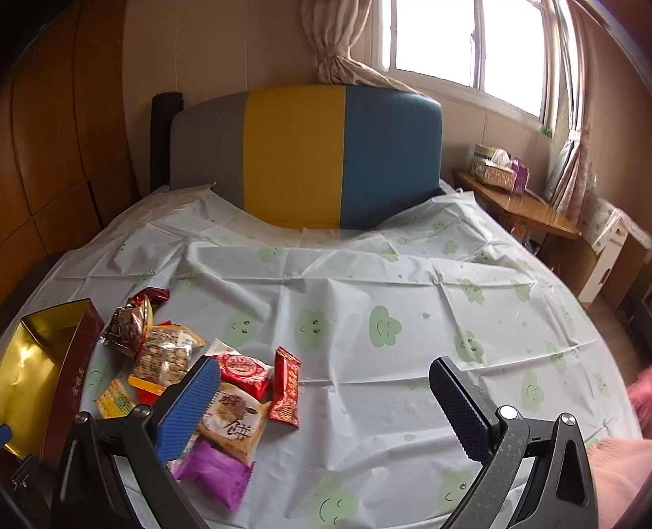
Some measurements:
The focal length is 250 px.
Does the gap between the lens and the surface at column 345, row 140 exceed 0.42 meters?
yep

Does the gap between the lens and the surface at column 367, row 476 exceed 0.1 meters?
yep

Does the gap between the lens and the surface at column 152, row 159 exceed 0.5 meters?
yep

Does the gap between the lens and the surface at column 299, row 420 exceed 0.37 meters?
nope

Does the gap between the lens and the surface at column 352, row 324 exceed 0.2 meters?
yep

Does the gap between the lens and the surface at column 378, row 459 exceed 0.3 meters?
nope

